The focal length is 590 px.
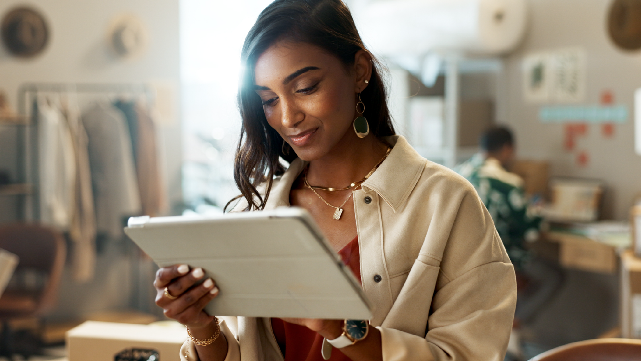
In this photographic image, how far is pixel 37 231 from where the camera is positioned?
3909 mm

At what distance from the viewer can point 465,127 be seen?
16.3 ft

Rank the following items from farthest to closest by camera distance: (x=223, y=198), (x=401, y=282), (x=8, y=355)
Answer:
(x=223, y=198) > (x=8, y=355) > (x=401, y=282)

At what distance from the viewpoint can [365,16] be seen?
17.3ft

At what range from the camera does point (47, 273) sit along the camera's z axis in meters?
3.86

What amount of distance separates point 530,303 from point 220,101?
3.18m

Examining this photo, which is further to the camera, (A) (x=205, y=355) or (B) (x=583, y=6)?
(B) (x=583, y=6)

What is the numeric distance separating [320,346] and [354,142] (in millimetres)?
461

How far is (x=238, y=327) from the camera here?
1.31 meters

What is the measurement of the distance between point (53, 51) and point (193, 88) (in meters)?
1.19

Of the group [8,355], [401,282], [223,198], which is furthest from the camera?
[223,198]

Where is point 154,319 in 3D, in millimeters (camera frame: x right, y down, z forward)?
(-1316, 1101, 4712)

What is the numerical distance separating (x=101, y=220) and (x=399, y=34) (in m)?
2.78

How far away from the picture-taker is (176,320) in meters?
1.05

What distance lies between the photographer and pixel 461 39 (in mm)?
4577

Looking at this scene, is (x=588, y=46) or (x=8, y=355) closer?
(x=8, y=355)

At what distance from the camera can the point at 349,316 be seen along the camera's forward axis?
95 centimetres

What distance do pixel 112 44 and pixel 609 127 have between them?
13.2ft

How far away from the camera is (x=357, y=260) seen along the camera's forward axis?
128cm

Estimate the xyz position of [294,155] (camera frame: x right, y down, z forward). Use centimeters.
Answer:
(-7, -6, 149)

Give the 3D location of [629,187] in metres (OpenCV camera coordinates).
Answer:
(2.22, 0.05, 4.25)

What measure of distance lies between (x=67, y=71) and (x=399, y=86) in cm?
277

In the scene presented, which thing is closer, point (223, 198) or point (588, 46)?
point (588, 46)
